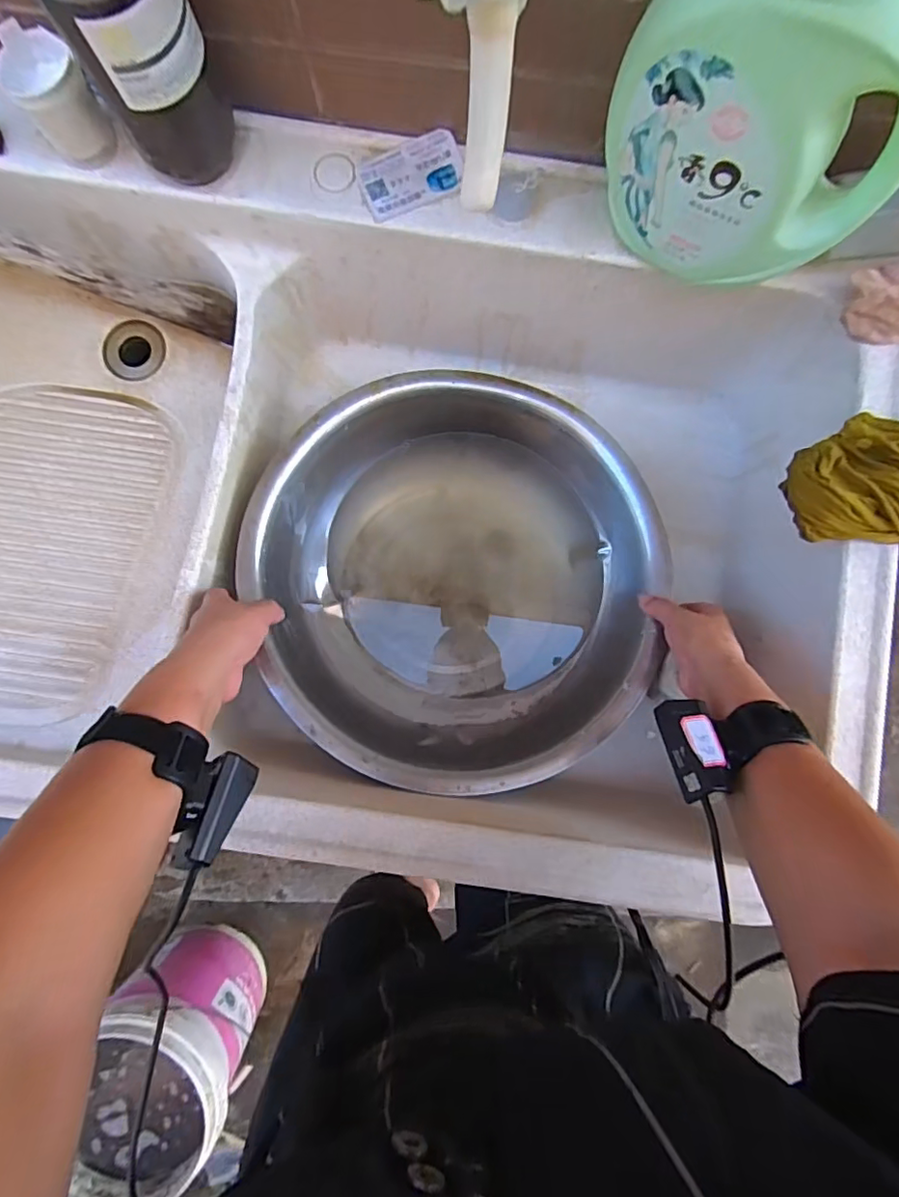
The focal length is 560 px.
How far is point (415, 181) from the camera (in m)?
0.473
